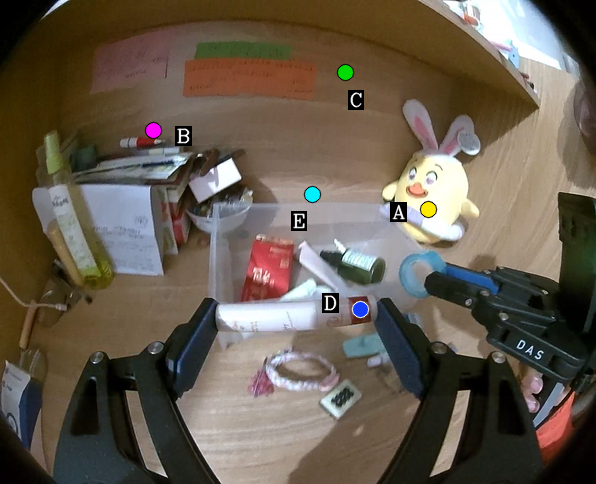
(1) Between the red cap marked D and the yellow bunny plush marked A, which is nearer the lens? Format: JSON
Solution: {"value": "red cap"}
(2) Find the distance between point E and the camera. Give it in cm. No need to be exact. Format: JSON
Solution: {"value_cm": 44}
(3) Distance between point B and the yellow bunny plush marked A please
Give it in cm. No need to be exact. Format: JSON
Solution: {"value_cm": 48}
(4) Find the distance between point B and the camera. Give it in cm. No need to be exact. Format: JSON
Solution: {"value_cm": 29}
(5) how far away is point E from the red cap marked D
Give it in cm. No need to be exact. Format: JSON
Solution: {"value_cm": 36}
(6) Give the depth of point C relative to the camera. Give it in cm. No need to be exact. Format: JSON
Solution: {"value_cm": 30}
